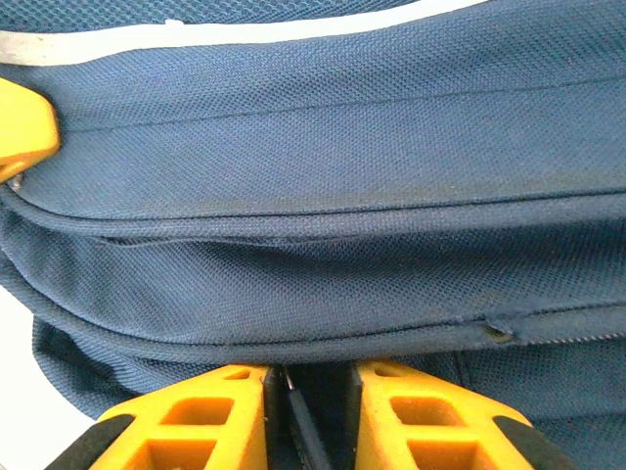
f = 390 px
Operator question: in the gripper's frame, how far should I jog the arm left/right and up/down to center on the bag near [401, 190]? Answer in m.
Shift 0.020 m right and 0.041 m up.
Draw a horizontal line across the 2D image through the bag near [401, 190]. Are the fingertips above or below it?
In the 2D image, the fingertips are below the bag near [401, 190].
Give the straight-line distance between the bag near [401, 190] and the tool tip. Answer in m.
Looks like 0.048 m.
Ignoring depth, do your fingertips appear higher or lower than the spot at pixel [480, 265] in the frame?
In the frame, the fingertips appear lower than the spot at pixel [480, 265].
